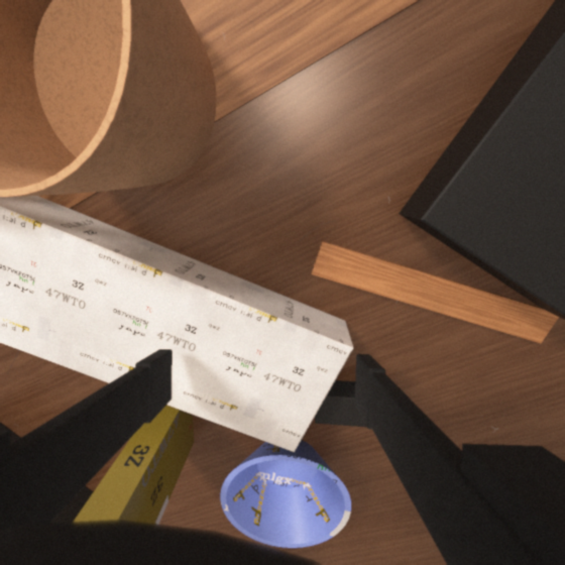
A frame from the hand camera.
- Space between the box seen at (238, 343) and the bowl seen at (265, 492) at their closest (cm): 0.6
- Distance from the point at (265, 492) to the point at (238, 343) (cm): 14.2
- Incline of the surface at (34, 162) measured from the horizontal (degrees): 87
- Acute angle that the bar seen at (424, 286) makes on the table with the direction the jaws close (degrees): 15
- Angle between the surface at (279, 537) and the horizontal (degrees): 58
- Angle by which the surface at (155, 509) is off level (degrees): 90
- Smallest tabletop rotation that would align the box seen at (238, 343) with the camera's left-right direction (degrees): 22
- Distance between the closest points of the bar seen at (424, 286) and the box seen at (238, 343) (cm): 1.9
